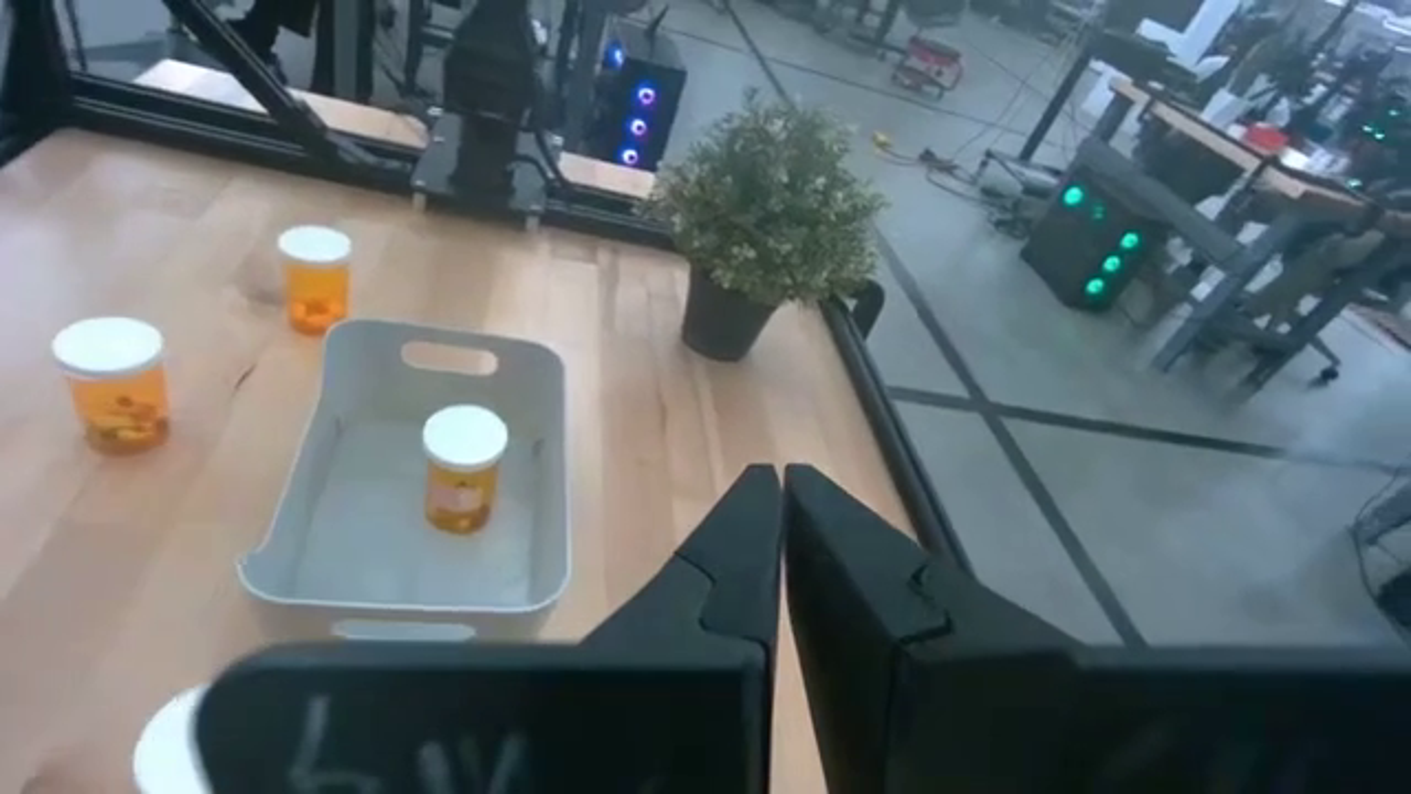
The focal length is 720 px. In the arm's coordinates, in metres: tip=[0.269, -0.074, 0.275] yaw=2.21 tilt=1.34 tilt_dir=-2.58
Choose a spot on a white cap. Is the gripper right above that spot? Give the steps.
White cap: at (464, 433)
Going straight down, the gripper lands: below the picture
Offset right in the picture ≈ -0.087 m
Offset up in the picture ≈ 0.234 m
Picture right, in the arm's axes = (cos(yaw), sin(yaw)) = (cos(2.21), sin(2.21)) = (-0.597, 0.803)
Picture up, in the arm's axes = (-sin(yaw), cos(yaw)) = (-0.803, -0.597)
Move = offset right * picture right + offset up * picture up = -0.087 * (-0.597, 0.803) + 0.234 * (-0.803, -0.597) = (-0.136, -0.210) m
Goal = tip + move = (0.269, -0.074) + (-0.136, -0.210) = (0.133, -0.284) m
Distance to move = sqrt((-0.136)^2 + (-0.210)^2) = 0.250 m
Lined up (within 0.02 m)? 0.250 >= 0.02, so no
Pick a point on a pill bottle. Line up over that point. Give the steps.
Pill bottle: at (104, 345)
Going straight down, the gripper lands: below the picture
Offset right in the picture ≈ -0.274 m
Offset up in the picture ≈ 0.237 m
Picture right, in the arm's axes = (cos(yaw), sin(yaw)) = (cos(2.21), sin(2.21)) = (-0.597, 0.803)
Picture up, in the arm's axes = (-sin(yaw), cos(yaw)) = (-0.803, -0.597)
Move = offset right * picture right + offset up * picture up = -0.274 * (-0.597, 0.803) + 0.237 * (-0.803, -0.597) = (-0.027, -0.362) m
Goal = tip + move = (0.269, -0.074) + (-0.027, -0.362) = (0.242, -0.436) m
Distance to move = sqrt((-0.027)^2 + (-0.362)^2) = 0.363 m
Already lined up (within 0.02 m)? 0.363 >= 0.02, so no
